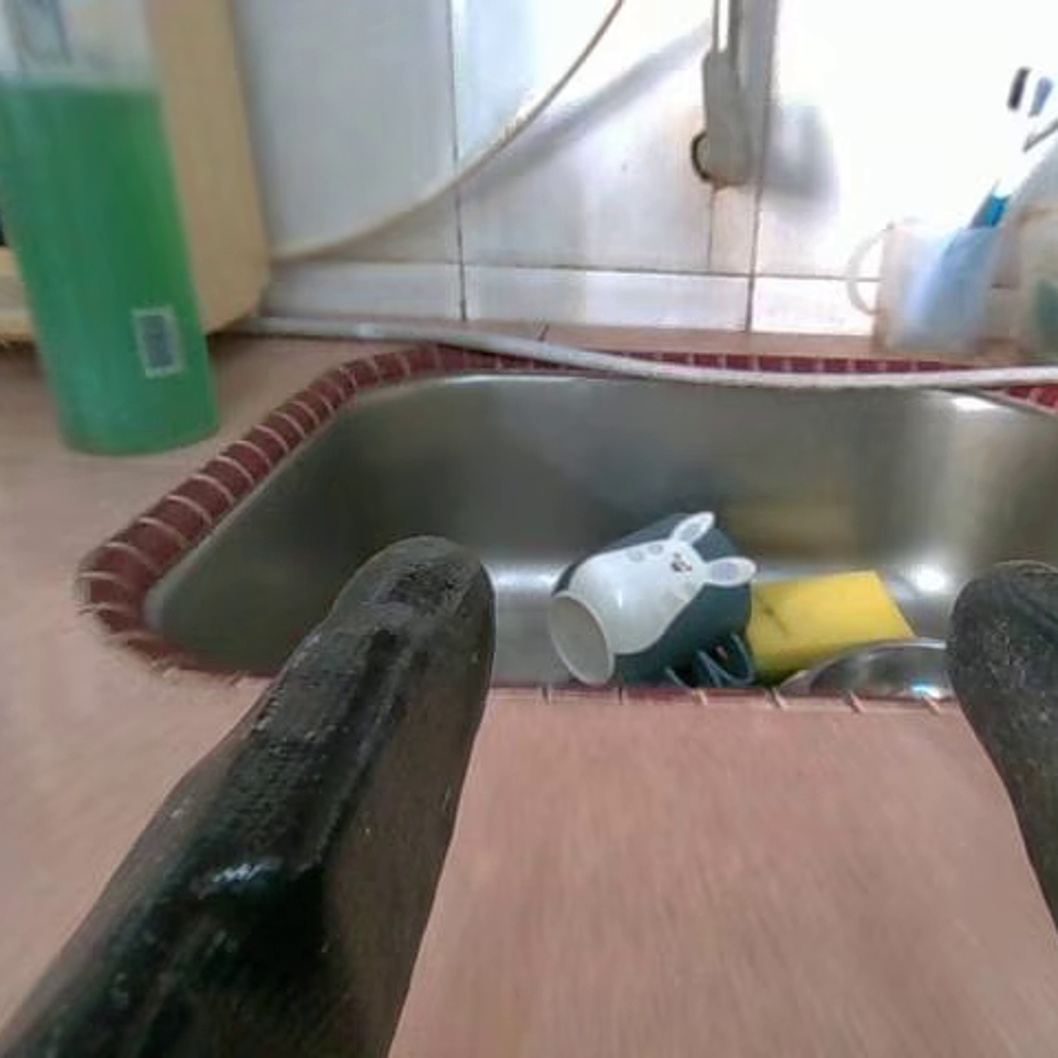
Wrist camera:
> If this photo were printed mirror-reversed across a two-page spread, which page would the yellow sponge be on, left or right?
Left
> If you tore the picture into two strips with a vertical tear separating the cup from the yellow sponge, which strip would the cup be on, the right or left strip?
Left
